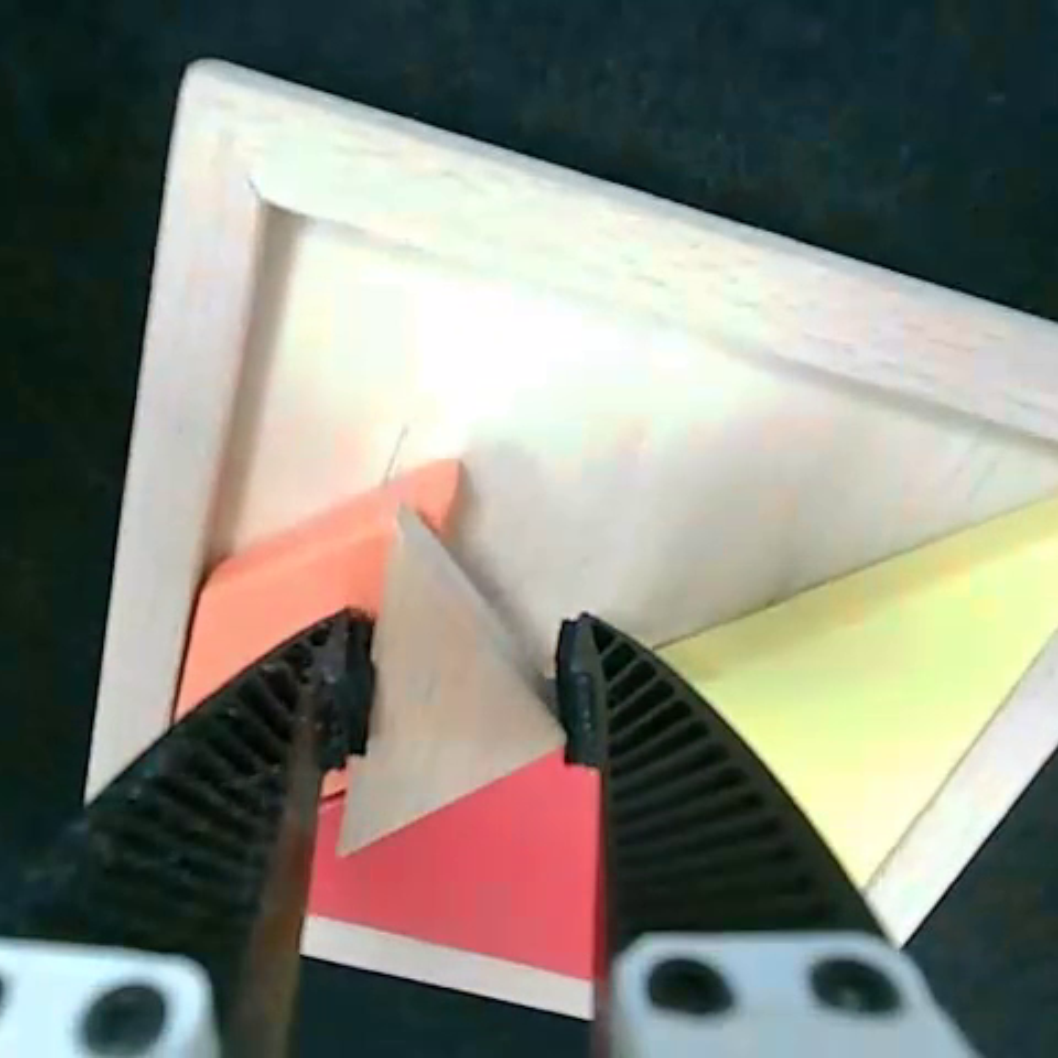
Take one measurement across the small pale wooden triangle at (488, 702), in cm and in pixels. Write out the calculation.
Actual span ≈ 2.1 cm
Edge pixels: (377, 682), (552, 714)
Span in pixels = √((552 - 377)² + (714 - 682)²) = 178 px
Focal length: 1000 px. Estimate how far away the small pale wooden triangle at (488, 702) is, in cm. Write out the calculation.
Depth = focal length × actual span / span in pixels = 1000 × 2.1 / 178 = 11.8 cm
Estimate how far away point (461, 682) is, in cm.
11.7
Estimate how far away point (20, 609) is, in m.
0.139
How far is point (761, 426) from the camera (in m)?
0.116
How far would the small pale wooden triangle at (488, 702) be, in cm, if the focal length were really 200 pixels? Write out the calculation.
Depth = focal length × actual span / span in pixels = 200 × 2.1 / 178 = 2.4 cm
